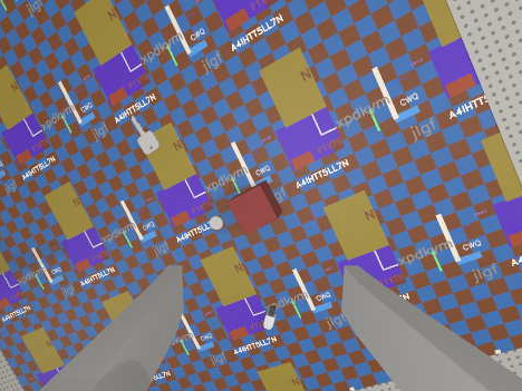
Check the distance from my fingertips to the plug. 14.9 inches
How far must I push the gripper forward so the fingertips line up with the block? 11.6 inches
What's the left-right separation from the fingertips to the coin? left by 1.5 inches
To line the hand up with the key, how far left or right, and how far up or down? left by 5.2 inches / up by 2.3 inches
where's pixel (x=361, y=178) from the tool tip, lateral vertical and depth right by 5.6 inches / up by 0.4 inches / forward by 12.2 inches
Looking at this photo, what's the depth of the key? 19.4 inches
